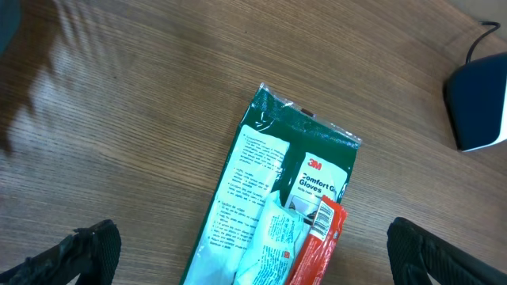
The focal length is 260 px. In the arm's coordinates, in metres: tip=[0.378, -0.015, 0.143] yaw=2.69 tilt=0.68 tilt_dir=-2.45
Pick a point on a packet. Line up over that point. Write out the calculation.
Packet: at (291, 155)
Where the gripper would land: (200, 203)
Error right in the picture ≈ 0.087 m
Error up in the picture ≈ 0.047 m
Picture right, in the arm's axes = (cos(yaw), sin(yaw)) = (cos(2.69), sin(2.69)) = (-0.900, 0.436)
Picture up, in the arm's axes = (-sin(yaw), cos(yaw)) = (-0.436, -0.900)
Move = error right * picture right + error up * picture up = 0.087 * (-0.900, 0.436) + 0.047 * (-0.436, -0.900) = (-0.099, -0.004) m
Target = tip + move = (0.378, -0.015) + (-0.099, -0.004) = (0.279, -0.019) m
Length of the move = sqrt((-0.099)^2 + (-0.004)^2) = 0.099 m
Already lined up (within 0.02 m)? 0.099 >= 0.02, so no
